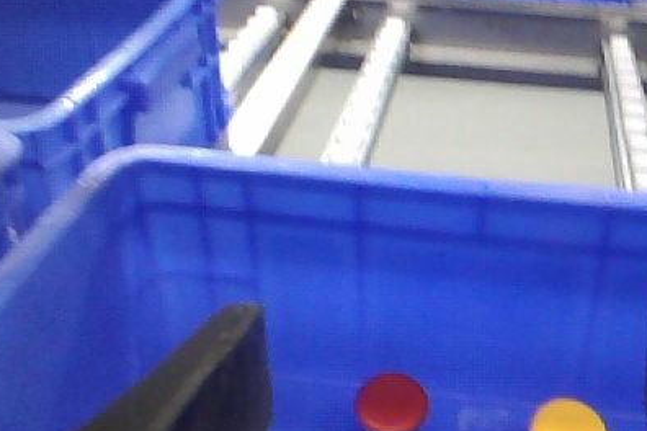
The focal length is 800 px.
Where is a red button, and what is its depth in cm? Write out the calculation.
Pixel: (392, 400)
Opposite edges: (367, 382), (416, 430)
Span in the image = sqrt((416 - 367)^2 + (430 - 382)^2) = 69 px
Actual span ≈ 3.7 cm
Distance from the camera = focal length * actual span / span in the image = 800 * 3.7 / 69 = 42.9 cm
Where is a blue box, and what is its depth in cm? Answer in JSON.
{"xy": [84, 53], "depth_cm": 79.8}
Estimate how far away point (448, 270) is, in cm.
47.0
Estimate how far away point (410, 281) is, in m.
0.478
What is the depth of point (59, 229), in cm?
40.2
